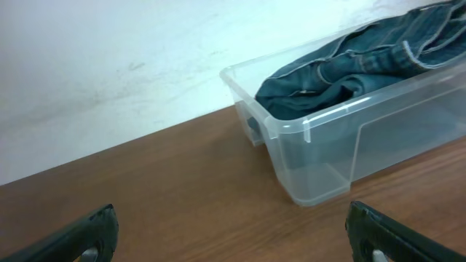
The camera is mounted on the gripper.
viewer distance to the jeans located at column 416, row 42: 254 mm
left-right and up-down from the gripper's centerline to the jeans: 200 mm right / 47 mm up
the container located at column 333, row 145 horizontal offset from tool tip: 110 mm right
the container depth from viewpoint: 258 mm
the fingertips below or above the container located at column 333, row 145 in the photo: below
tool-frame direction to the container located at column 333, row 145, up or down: down
